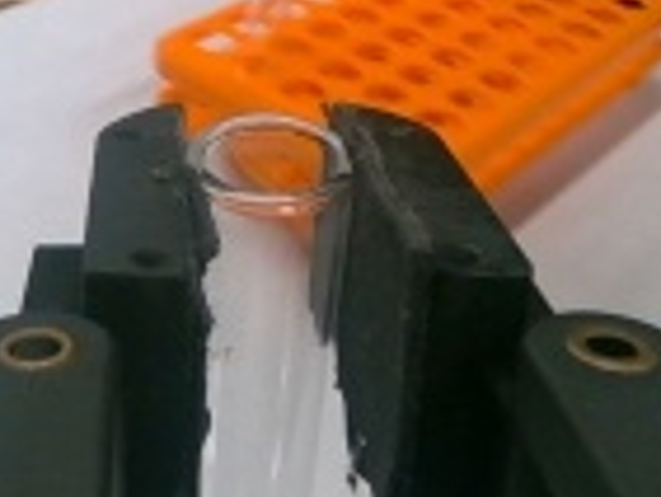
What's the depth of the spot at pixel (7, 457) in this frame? 2.4 in.
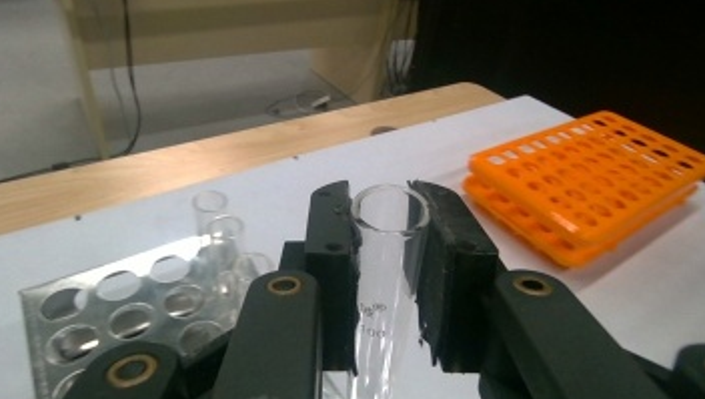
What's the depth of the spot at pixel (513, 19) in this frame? 49.7 in.
